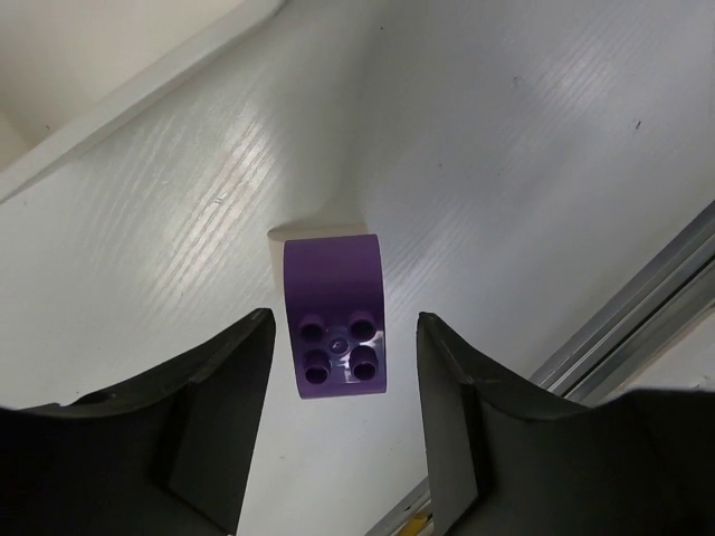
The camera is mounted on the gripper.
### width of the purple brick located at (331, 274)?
Something like 3.1 centimetres.

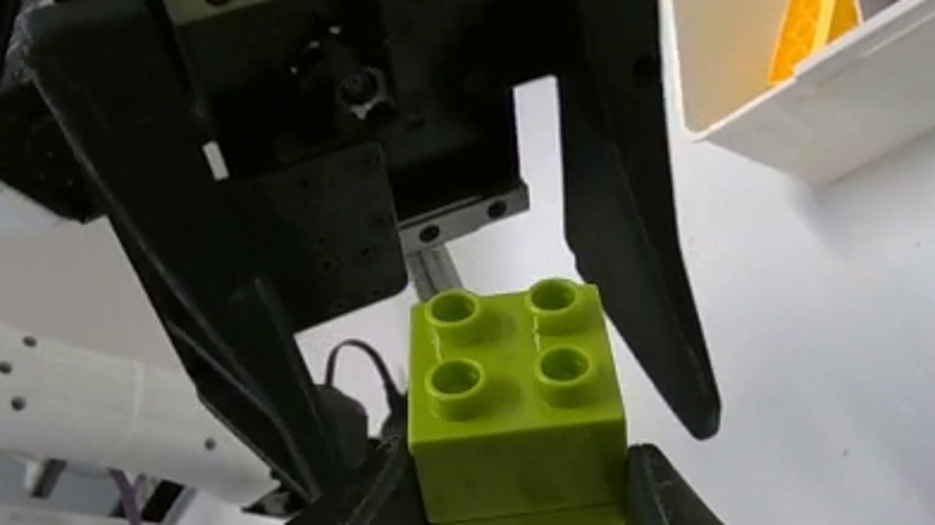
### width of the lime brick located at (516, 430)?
Something like 3.1 centimetres.

